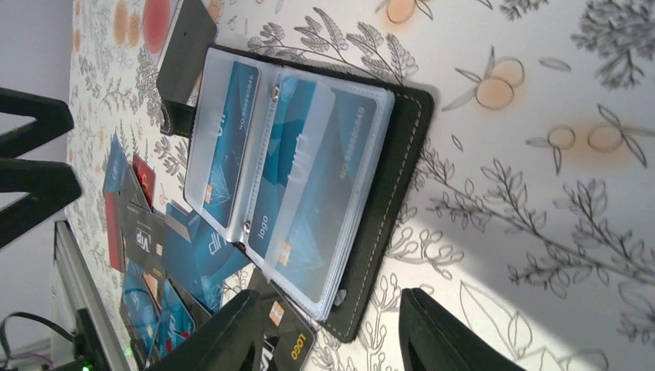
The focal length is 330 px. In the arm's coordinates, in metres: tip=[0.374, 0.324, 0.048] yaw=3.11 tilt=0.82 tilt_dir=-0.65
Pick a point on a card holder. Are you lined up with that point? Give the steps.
Card holder: at (410, 116)
Spot straight below the gripper: (402, 279)
Offset right in the picture ≈ 0.007 m
Offset up in the picture ≈ 0.058 m
Picture right, in the arm's axes = (cos(yaw), sin(yaw)) = (cos(3.11), sin(3.11)) = (-1.000, 0.032)
Picture up, in the arm's axes = (-sin(yaw), cos(yaw)) = (-0.032, -1.000)
Move = offset right × picture right + offset up × picture up = 0.007 × (-1.000, 0.032) + 0.058 × (-0.032, -1.000) = (-0.009, -0.058) m
Target = tip + move = (0.374, 0.324) + (-0.009, -0.058) = (0.365, 0.266) m
Length of the move = √((-0.009)² + (-0.058)²) = 0.059 m
Lined up (within 0.02 m)? 0.059 ≥ 0.02, so no
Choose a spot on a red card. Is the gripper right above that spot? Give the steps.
Red card: at (144, 171)
Spot straight below the gripper: (402, 279)
Offset right in the picture ≈ -0.256 m
Offset up in the picture ≈ 0.050 m
Picture right, in the arm's axes = (cos(yaw), sin(yaw)) = (cos(3.11), sin(3.11)) = (-1.000, 0.032)
Picture up, in the arm's axes = (-sin(yaw), cos(yaw)) = (-0.032, -1.000)
Move = offset right × picture right + offset up × picture up = -0.256 × (-1.000, 0.032) + 0.050 × (-0.032, -1.000) = (0.254, -0.058) m
Target = tip + move = (0.374, 0.324) + (0.254, -0.058) = (0.628, 0.266) m
Length of the move = √(0.254² + (-0.058)²) = 0.261 m
Lined up (within 0.02 m)? 0.261 ≥ 0.02, so no
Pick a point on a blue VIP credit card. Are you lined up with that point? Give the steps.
Blue VIP credit card: at (244, 79)
Spot straight below the gripper: (402, 279)
Offset right in the picture ≈ -0.079 m
Offset up in the picture ≈ 0.089 m
Picture right, in the arm's axes = (cos(yaw), sin(yaw)) = (cos(3.11), sin(3.11)) = (-1.000, 0.032)
Picture up, in the arm's axes = (-sin(yaw), cos(yaw)) = (-0.032, -1.000)
Move = offset right × picture right + offset up × picture up = -0.079 × (-1.000, 0.032) + 0.089 × (-0.032, -1.000) = (0.076, -0.092) m
Target = tip + move = (0.374, 0.324) + (0.076, -0.092) = (0.450, 0.232) m
Length of the move = √(0.076² + (-0.092)²) = 0.119 m
Lined up (within 0.02 m)? 0.119 ≥ 0.02, so no
